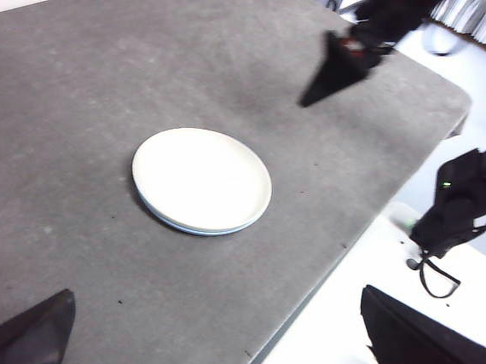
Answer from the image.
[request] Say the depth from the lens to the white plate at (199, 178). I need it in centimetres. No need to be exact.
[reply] Roughly 58 cm.
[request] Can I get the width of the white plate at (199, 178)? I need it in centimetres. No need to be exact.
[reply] Roughly 20 cm.
